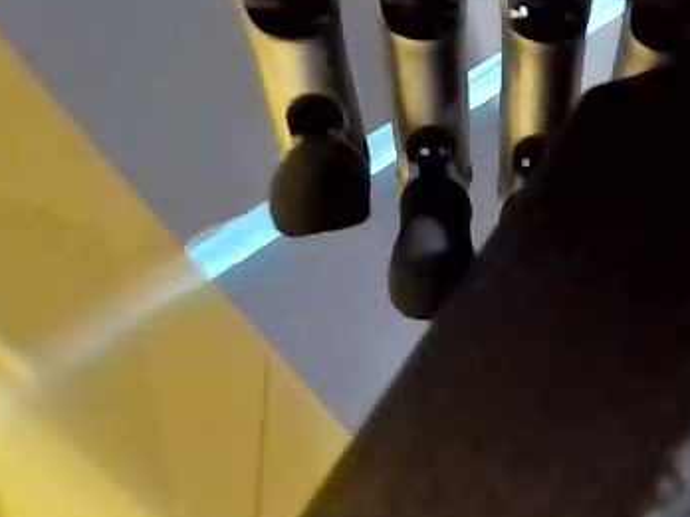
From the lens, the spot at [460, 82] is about 0.14 m away.
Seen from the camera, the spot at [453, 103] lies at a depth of 0.14 m.
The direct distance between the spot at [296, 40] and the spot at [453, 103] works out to 0.04 m.
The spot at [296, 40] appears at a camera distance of 0.12 m.
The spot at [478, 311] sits 0.07 m from the camera.
